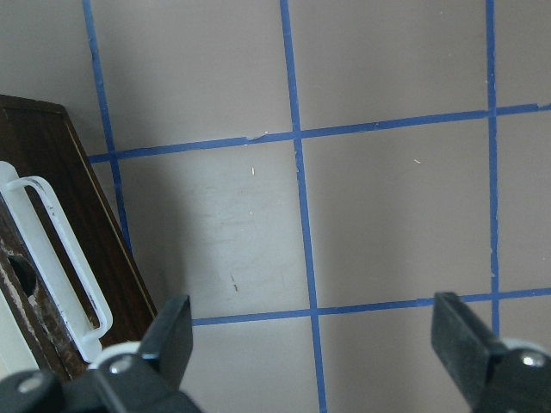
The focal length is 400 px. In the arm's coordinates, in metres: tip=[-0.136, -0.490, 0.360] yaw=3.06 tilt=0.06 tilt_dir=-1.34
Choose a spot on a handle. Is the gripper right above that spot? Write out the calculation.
Handle: at (87, 337)
Where the gripper would land: (303, 194)
Error right in the picture ≈ -0.205 m
Error up in the picture ≈ -0.114 m
Picture right, in the arm's axes = (cos(yaw), sin(yaw)) = (cos(3.06), sin(3.06)) = (-0.997, 0.082)
Picture up, in the arm's axes = (-sin(yaw), cos(yaw)) = (-0.082, -0.997)
Move = error right × picture right + error up × picture up = -0.205 × (-0.997, 0.082) + (-0.114) × (-0.082, -0.997) = (0.214, 0.097) m
Goal = tip + move = (-0.136, -0.490) + (0.214, 0.097) = (0.078, -0.393) m
Length of the move = √(0.214² + 0.097²) = 0.235 m
Lined up (within 0.02 m)? 0.235 ≥ 0.02, so no
